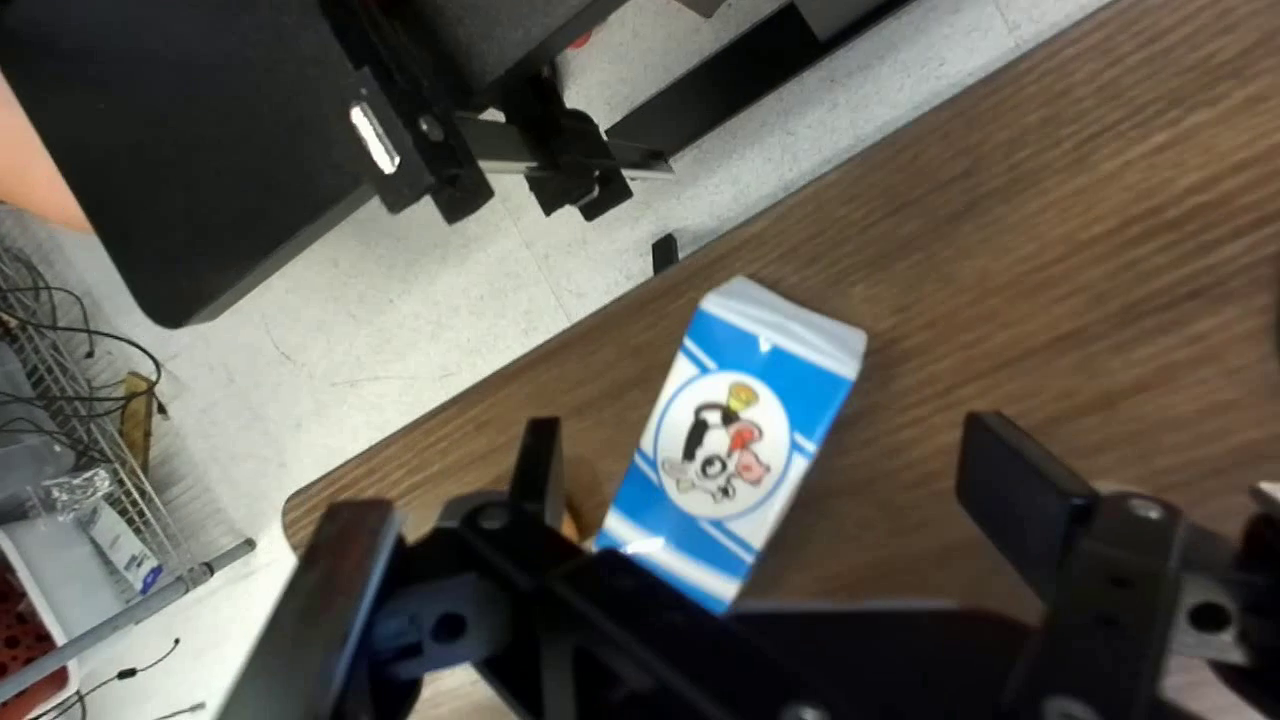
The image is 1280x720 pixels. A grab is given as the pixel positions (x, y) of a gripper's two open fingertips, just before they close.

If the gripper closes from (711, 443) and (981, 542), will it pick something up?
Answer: No

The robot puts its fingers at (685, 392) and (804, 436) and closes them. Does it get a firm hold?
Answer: No

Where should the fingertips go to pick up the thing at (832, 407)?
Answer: [[637, 380], [841, 483]]

